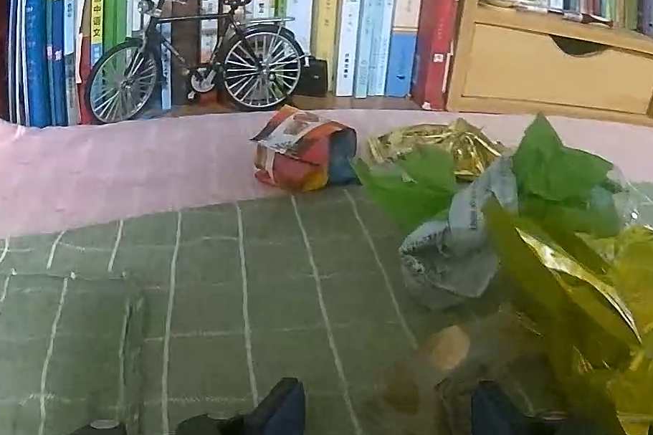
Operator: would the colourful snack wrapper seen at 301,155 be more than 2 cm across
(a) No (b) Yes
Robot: b
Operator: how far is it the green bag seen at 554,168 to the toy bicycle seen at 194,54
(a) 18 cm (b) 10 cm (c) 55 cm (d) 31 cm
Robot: d
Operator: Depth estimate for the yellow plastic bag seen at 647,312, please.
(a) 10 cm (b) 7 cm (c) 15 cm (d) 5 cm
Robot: c
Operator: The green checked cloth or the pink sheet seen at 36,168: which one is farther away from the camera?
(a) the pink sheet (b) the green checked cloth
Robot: a
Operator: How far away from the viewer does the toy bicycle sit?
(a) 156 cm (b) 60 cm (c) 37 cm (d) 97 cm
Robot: c
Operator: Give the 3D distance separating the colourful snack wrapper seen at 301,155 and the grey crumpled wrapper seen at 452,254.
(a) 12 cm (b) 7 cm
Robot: a
